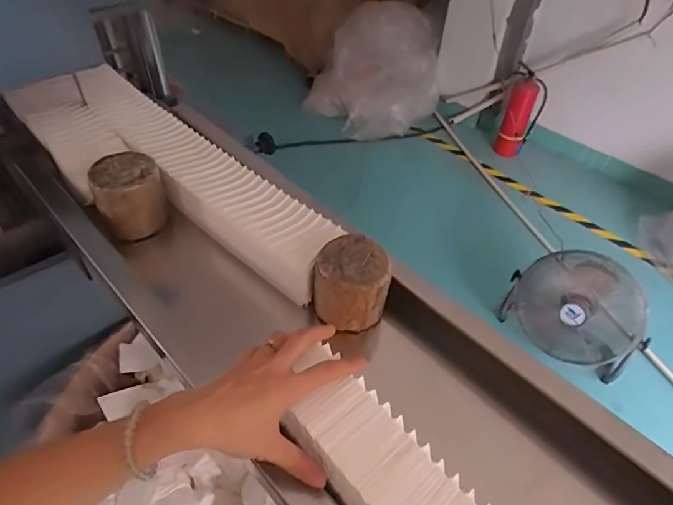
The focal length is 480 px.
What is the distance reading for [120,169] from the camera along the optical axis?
681 mm

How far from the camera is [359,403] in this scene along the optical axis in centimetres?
44.6

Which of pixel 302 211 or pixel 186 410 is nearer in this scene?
pixel 186 410

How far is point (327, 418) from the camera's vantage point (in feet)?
1.42

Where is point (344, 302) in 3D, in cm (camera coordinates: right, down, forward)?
(1.0, 6.0, 57.2)

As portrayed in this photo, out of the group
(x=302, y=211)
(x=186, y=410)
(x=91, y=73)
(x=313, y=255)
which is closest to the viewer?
(x=186, y=410)

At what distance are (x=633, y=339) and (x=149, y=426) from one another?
1587 mm

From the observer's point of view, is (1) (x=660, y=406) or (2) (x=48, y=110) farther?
(1) (x=660, y=406)

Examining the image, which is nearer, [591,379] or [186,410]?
[186,410]

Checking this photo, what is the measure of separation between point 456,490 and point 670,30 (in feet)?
8.12

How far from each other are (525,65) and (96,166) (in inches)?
99.57

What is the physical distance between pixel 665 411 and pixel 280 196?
1581mm

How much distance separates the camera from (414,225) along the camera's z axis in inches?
105.31

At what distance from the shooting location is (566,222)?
2.25 metres

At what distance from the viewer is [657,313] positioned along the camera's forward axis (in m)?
2.17

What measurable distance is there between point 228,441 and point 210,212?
0.38 meters

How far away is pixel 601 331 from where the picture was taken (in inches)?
60.91

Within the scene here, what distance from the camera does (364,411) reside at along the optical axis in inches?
17.37

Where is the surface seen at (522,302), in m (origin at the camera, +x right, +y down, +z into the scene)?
(0.673, 0.179, 1.726)

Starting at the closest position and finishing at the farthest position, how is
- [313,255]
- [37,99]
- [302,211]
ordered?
[313,255] → [302,211] → [37,99]

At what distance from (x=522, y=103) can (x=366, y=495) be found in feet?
8.56

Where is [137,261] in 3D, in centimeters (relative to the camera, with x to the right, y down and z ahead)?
(-32.5, 1.5, 77.8)

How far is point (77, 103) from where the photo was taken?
0.84 metres
